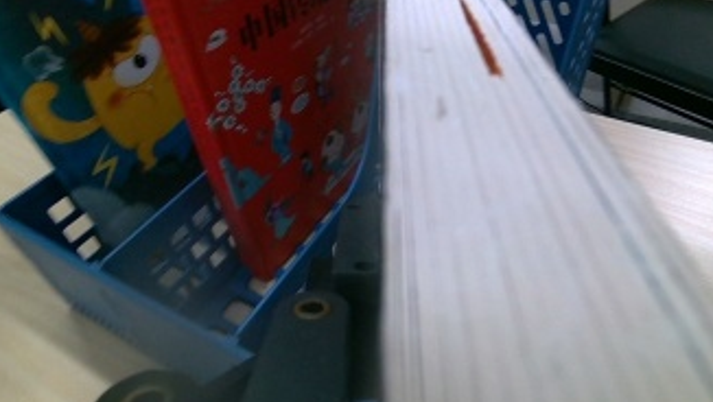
the red book at 261,84 camera distance - 24.7 centimetres
3D distance between the red book at 261,84 and the surface at 545,46 - 18.5 centimetres
distance camera to the surface at 337,304 - 7.5 centimetres
the surface at 14,162 to the surface at 119,119 depth separation - 15.0 centimetres
the surface at 119,119 / the surface at 165,99 distance - 3.1 centimetres
camera depth of the surface at 545,46 - 30.3 centimetres
the surface at 16,387 distance from lens - 27.8 centimetres
the surface at 68,88 depth value - 26.0 centimetres
